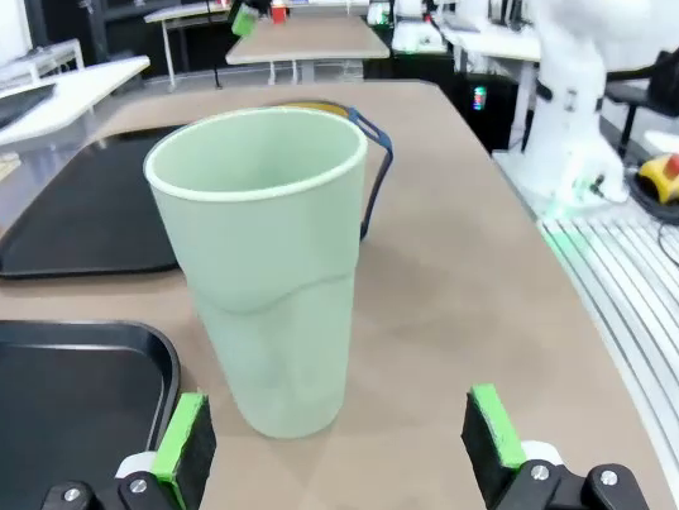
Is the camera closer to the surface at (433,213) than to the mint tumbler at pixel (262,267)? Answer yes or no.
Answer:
No.
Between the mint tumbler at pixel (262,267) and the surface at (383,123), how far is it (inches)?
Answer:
Approx. 20.2 in.
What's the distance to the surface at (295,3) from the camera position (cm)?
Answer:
Approx. 315.4 cm.
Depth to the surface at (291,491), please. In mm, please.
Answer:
Approx. 214 mm.
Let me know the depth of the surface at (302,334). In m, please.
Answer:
Approx. 0.187 m.
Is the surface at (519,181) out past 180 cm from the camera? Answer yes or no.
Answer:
No.
